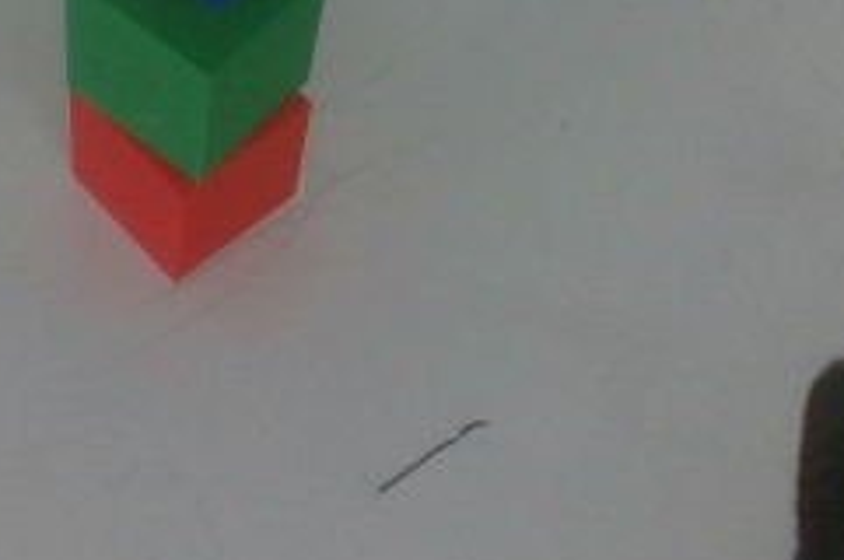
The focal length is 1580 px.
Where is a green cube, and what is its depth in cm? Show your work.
Position in the image: (190, 71)
Opposite edges: (67, 32), (304, 79)
Size in the image = √((304 - 67)² + (79 - 32)²) = 242 px
True size ≈ 6.7 cm
Distance = focal length × true size / size in the image = 1580 × 6.7 / 242 = 43.7 cm
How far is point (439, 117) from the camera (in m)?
0.530
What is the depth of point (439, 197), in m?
0.511
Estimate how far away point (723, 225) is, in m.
0.511
